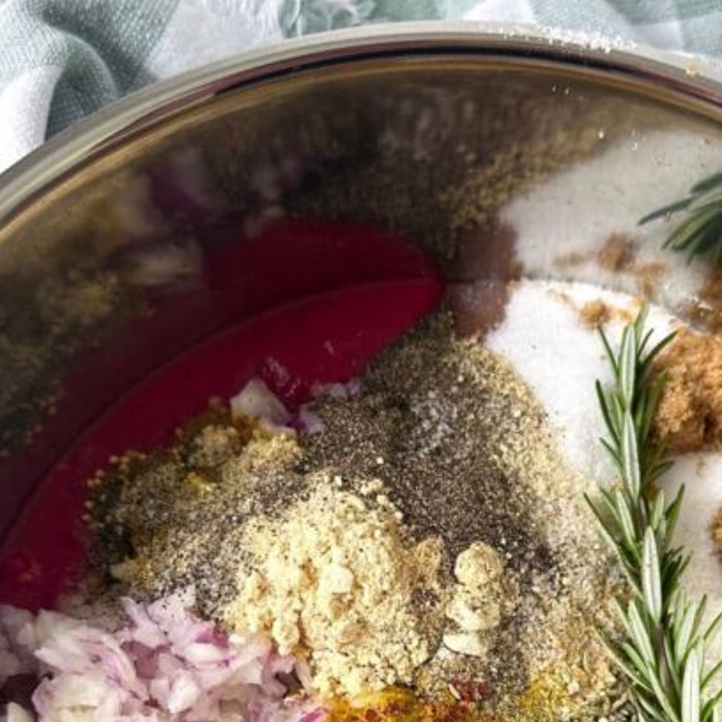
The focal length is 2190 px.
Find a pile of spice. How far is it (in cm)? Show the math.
Position in the image: (388, 544)
Edge pixels: (128, 457), (599, 630)
Size in pixels = sqrt((599 - 128)^2 + (630 - 457)^2) = 502 px
Actual size ≈ 9.3 cm
Distance from the camera = focal length * actual size / size in pixels = 2190 * 9.3 / 502 = 40.6 cm
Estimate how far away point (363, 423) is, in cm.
41.4
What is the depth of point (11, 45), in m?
0.40
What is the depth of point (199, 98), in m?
0.38
